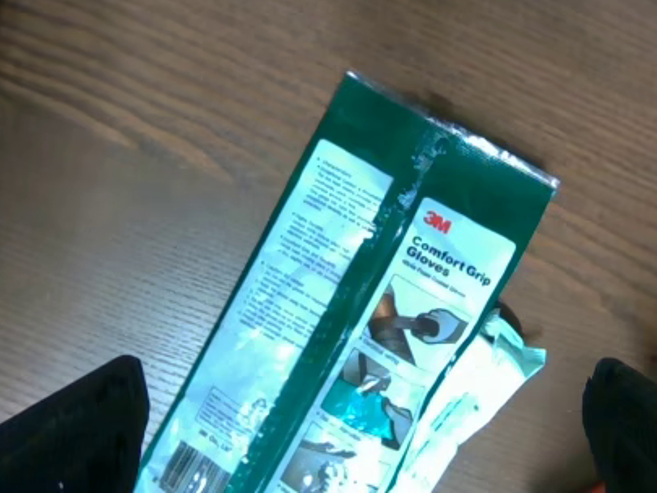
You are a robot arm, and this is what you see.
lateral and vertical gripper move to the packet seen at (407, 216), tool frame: 1.0in to the right; 2.6in down.
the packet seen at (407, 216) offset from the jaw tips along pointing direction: 7.6in.
